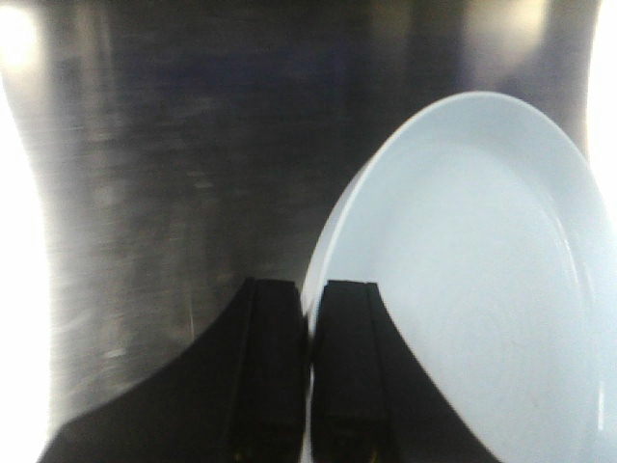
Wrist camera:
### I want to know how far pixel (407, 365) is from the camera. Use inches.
The depth is 3.3 in.

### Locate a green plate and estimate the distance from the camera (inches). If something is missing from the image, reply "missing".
missing

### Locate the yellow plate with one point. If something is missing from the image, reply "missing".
missing

